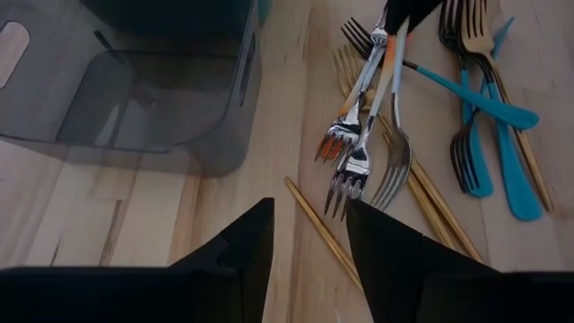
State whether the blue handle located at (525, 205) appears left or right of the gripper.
right
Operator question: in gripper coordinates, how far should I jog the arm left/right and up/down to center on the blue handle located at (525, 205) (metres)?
0.162 meters right, then 0.045 meters down
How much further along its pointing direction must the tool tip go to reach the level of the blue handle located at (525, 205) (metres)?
0.091 meters
